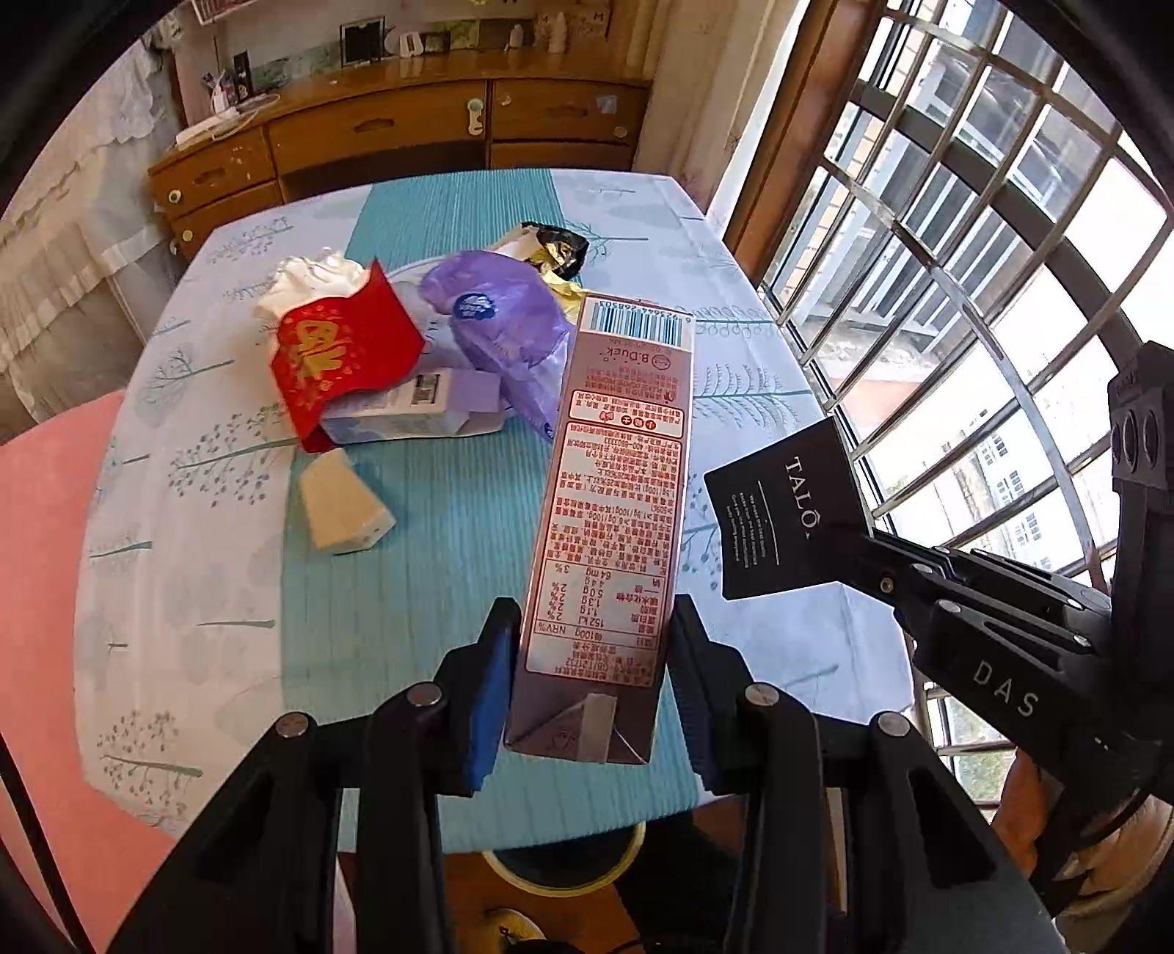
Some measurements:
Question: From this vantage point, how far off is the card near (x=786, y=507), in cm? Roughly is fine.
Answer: 16 cm

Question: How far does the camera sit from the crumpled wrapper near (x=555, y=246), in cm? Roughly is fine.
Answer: 30 cm

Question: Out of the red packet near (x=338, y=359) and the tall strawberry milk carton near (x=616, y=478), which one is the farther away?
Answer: the red packet

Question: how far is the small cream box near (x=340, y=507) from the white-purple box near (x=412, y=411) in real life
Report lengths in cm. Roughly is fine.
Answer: 7 cm

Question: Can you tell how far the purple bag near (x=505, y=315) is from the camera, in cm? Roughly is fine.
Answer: 25 cm

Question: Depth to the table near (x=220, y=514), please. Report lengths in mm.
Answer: 232 mm

